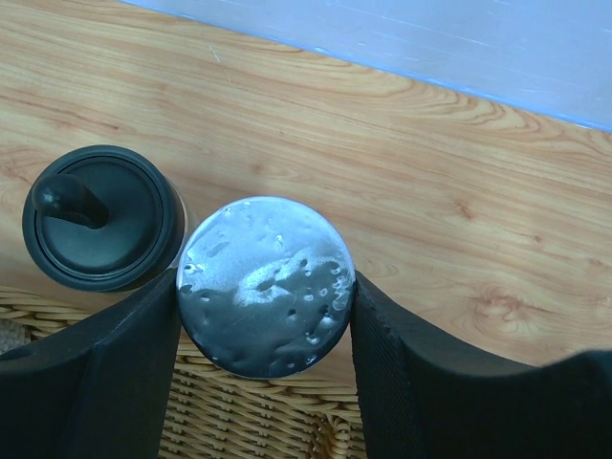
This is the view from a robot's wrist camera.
| estimated 3D distance, the basket located at x=261, y=416 to the spot at pixel x=253, y=373 | 152 mm. |
| the basket located at x=261, y=416 camera distance | 254 mm. |
| the spot at pixel x=389, y=251 depth from viewpoint | 288 mm. |
| the spot at pixel x=311, y=342 z distance from camera | 124 mm. |
| camera distance the spot at pixel x=404, y=273 minus the spot at pixel x=192, y=276 | 163 mm. |
